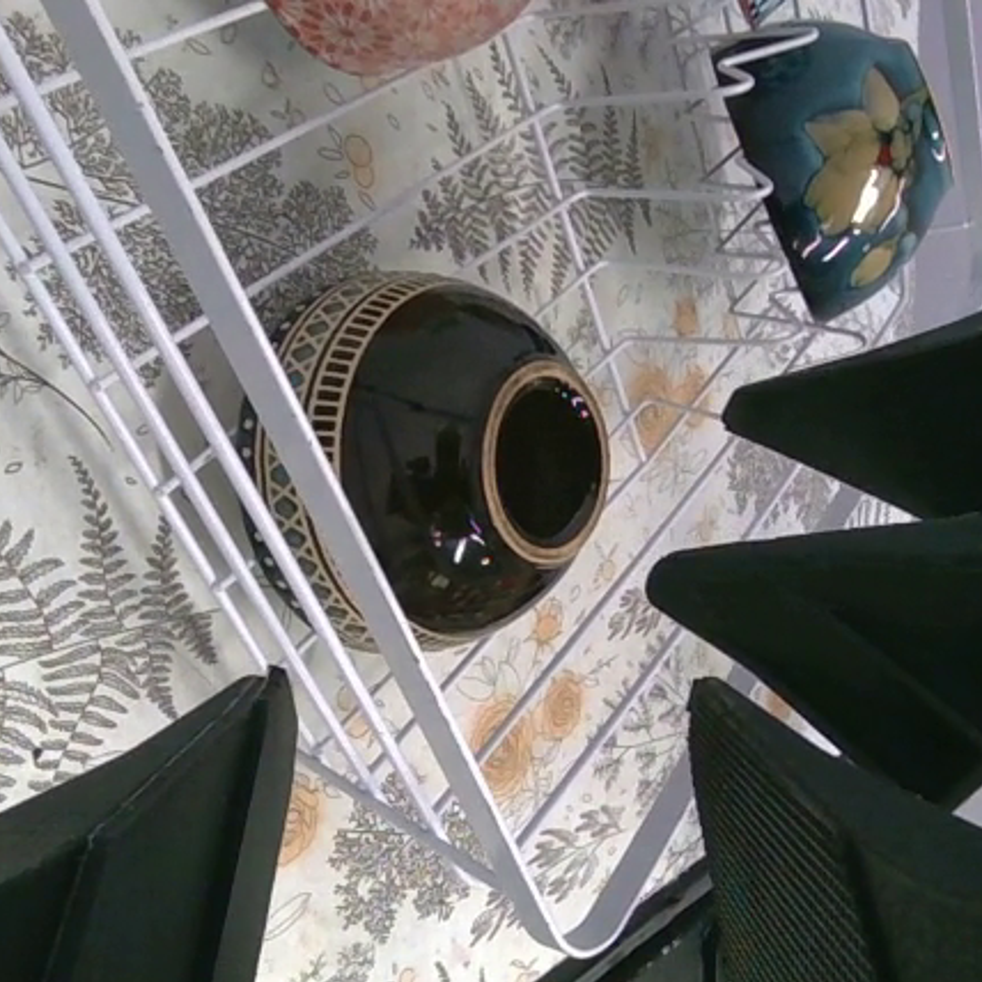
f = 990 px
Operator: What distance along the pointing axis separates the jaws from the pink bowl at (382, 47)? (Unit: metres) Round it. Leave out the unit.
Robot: 0.19
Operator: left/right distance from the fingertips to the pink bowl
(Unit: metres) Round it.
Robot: left: 0.03
